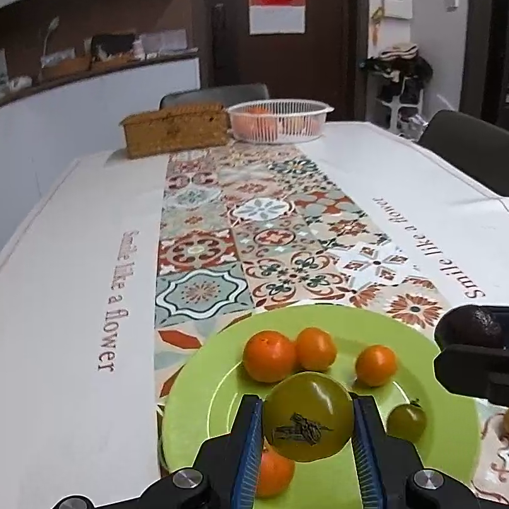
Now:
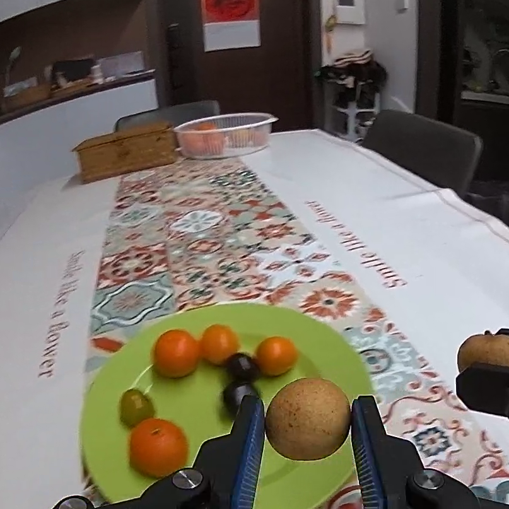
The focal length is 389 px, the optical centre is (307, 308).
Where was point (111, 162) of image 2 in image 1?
[160, 139]
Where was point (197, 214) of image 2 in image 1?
[260, 201]
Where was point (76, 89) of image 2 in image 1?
[116, 63]
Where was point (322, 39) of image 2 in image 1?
[368, 31]
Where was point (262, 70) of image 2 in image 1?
[306, 57]
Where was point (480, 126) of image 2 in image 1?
out of view
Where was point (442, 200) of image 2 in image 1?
[506, 210]
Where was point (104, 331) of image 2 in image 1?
[172, 323]
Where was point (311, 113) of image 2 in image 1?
[353, 104]
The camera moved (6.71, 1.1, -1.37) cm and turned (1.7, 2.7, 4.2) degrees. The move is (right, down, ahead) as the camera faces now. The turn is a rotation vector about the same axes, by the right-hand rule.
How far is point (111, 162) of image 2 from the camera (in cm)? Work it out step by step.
Same point in image 1: (160, 139)
Lens distortion: too large to triangulate
Estimated depth ≈ 82.7 cm
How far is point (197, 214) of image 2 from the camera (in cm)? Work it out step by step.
Same point in image 1: (260, 201)
Lens distortion: too large to triangulate
Estimated depth ≈ 59.4 cm
